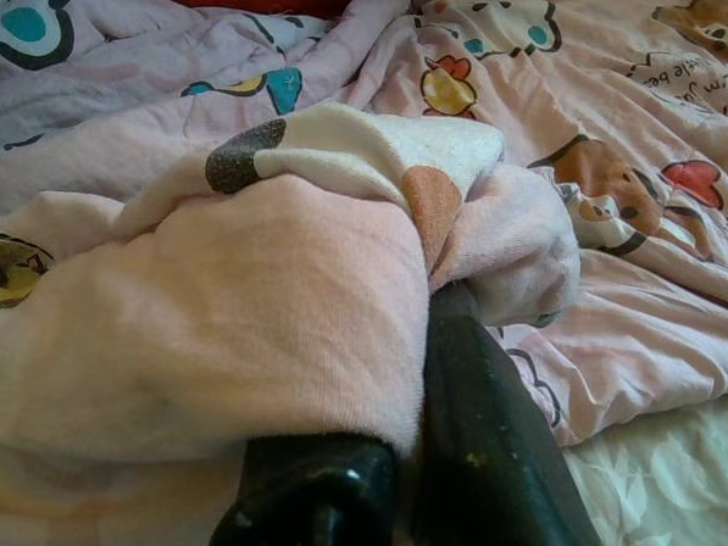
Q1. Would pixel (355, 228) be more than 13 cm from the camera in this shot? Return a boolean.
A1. false

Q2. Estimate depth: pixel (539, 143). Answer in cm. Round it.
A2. It's about 52 cm away.

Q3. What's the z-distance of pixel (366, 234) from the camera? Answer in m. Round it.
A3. Approximately 0.06 m.

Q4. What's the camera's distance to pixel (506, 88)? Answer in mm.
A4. Maybe 558 mm.

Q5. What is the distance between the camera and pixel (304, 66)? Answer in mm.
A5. Pixel (304, 66) sits about 445 mm away.

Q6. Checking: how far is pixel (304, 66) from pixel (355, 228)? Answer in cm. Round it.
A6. Around 43 cm.

